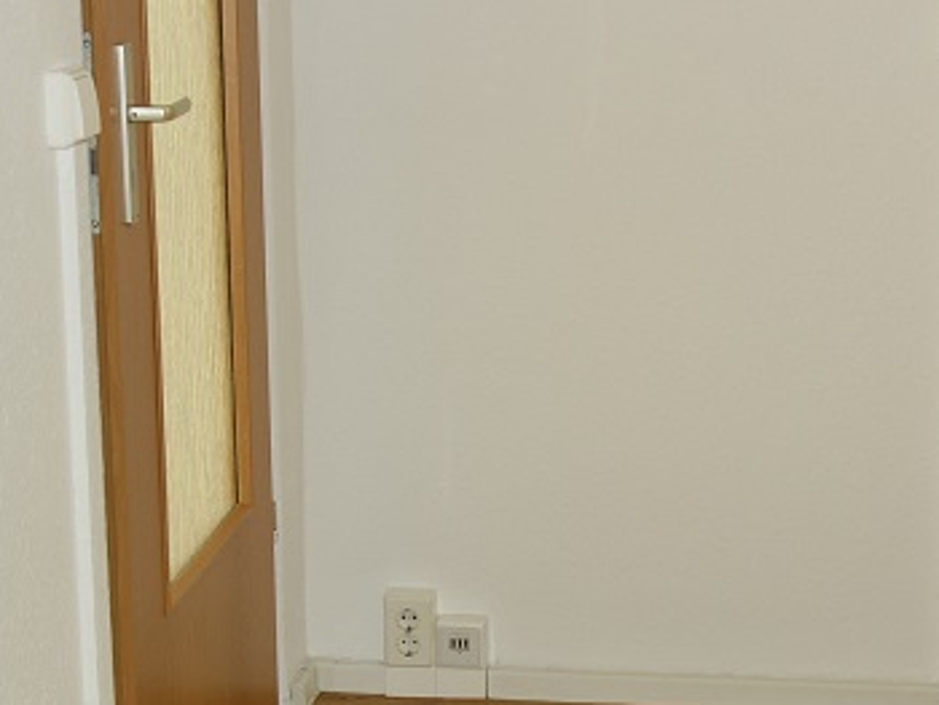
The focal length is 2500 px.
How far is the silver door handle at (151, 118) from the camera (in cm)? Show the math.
Opposite edges: (122, 44), (130, 224)
Actual size ~ 21.9 cm
Apparent size = sqrt((130 - 122)**2 + (224 - 44)**2) = 180 px
Depth = focal length * actual size / apparent size = 2500 * 21.9 / 180 = 304.2 cm
